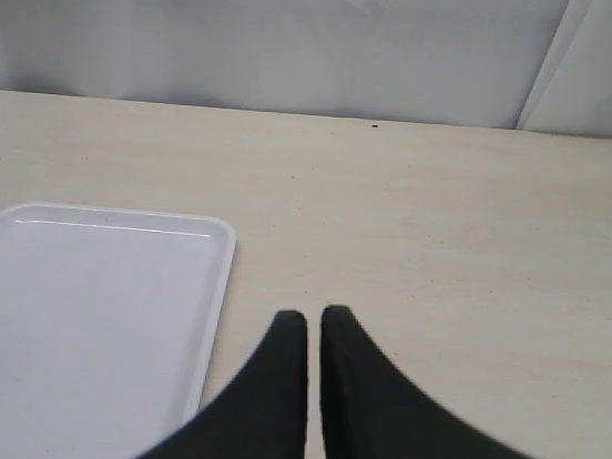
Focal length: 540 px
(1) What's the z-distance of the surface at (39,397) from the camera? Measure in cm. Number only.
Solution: 32.4
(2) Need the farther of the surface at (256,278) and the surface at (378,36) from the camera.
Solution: surface at (378,36)
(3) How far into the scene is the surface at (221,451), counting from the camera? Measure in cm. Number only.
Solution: 6.3
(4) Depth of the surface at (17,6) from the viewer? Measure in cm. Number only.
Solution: 62.4
